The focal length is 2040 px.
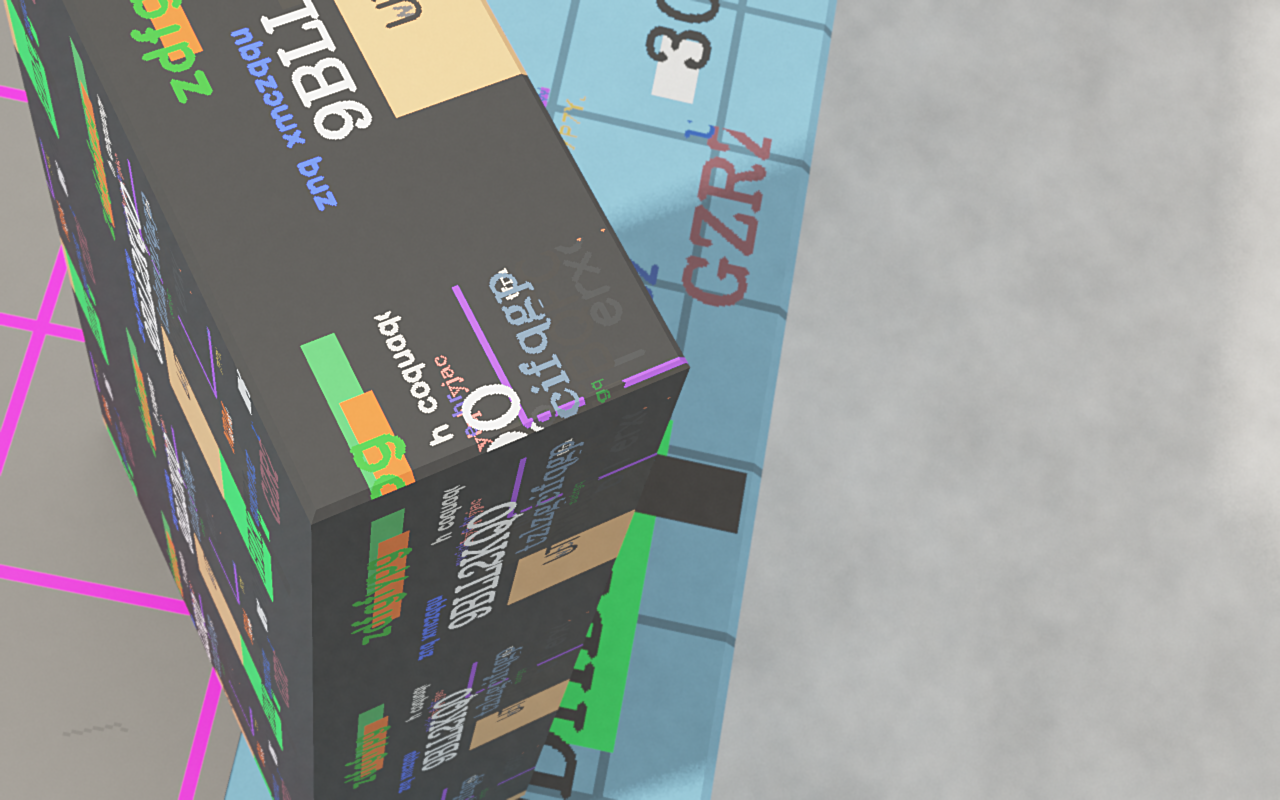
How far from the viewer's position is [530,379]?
183mm

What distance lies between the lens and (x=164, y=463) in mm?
278

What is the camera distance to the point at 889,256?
111.7 cm

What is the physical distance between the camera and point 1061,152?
1.16 metres

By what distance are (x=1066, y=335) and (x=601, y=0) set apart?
0.75 m

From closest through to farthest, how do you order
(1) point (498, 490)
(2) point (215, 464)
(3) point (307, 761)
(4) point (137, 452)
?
(1) point (498, 490)
(2) point (215, 464)
(3) point (307, 761)
(4) point (137, 452)

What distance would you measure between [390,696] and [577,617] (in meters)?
0.03

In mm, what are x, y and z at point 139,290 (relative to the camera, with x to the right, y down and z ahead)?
(-55, -12, 226)

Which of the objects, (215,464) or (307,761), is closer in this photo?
(215,464)

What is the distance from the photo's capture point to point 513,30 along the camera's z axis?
1.308 ft

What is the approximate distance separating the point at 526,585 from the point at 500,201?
52 mm

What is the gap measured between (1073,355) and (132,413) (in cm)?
87.1

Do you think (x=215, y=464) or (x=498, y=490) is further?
(x=215, y=464)

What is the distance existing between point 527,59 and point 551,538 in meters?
0.20

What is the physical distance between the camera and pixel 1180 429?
3.605 ft

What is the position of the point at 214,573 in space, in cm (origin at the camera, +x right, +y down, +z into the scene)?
(-5.7, 2.3, 27.2)

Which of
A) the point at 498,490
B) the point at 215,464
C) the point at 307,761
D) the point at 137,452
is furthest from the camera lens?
the point at 137,452

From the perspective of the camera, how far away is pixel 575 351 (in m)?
0.18

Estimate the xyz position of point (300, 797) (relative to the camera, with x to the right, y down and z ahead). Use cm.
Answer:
(-4.7, 5.5, 28.2)

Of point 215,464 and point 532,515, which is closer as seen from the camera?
point 532,515

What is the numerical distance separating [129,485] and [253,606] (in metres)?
0.11

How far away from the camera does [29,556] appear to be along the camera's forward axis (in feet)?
1.12

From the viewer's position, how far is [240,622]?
265 millimetres
